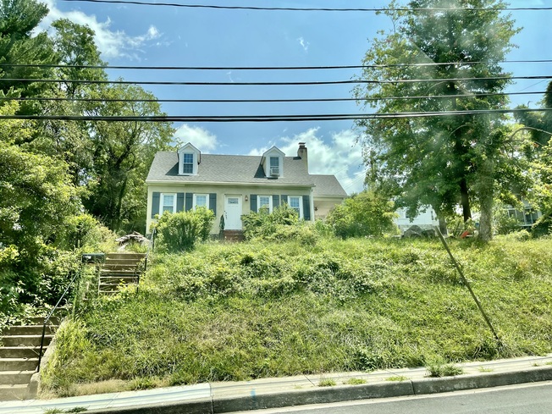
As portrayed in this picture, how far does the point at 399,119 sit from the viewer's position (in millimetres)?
16438

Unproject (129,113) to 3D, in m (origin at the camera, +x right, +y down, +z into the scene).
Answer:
(-11.41, -7.30, 25.17)

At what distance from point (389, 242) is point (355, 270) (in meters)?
3.86

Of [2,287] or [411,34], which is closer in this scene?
[2,287]

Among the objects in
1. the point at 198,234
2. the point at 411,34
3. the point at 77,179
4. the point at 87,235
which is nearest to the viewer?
the point at 87,235

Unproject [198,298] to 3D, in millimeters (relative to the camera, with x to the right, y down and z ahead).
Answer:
(-1781, 2103, 7449)

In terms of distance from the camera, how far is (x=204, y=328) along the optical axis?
6.31 meters

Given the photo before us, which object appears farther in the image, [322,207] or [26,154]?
[322,207]

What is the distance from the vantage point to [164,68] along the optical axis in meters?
6.45

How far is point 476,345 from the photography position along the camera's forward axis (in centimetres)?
601

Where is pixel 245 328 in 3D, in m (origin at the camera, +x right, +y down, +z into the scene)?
(-0.59, 2.39, 6.38)

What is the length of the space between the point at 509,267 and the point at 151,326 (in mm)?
9513

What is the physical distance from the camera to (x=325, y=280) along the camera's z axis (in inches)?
326

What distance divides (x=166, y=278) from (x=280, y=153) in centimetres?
1407

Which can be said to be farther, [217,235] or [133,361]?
[217,235]

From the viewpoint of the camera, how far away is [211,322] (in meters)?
6.50

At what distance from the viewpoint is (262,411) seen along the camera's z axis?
4.41 meters

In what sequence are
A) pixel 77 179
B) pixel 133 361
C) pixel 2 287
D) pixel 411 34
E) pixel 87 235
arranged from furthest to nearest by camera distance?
pixel 77 179, pixel 411 34, pixel 87 235, pixel 2 287, pixel 133 361

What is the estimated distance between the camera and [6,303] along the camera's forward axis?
680 centimetres

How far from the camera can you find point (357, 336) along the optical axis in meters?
6.20

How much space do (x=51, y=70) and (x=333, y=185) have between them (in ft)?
69.2

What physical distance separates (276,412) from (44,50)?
22221 mm

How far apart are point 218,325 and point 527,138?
49.6ft
